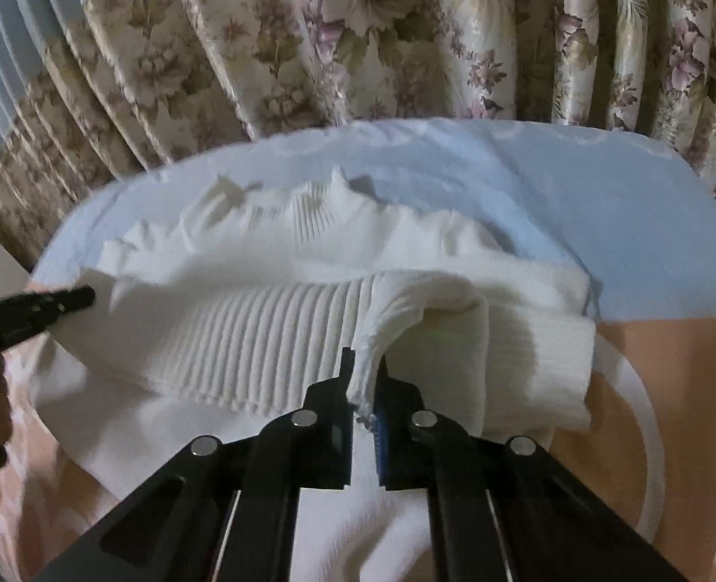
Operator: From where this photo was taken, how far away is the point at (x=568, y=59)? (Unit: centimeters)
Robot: around 27.0 cm
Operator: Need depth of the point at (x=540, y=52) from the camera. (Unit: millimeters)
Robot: around 313 mm
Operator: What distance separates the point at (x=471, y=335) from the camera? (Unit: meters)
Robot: around 0.138 m
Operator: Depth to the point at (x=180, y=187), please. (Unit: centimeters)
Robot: around 35.6 cm
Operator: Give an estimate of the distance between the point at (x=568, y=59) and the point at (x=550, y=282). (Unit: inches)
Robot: around 14.6 in
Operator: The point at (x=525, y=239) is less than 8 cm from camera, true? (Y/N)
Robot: N
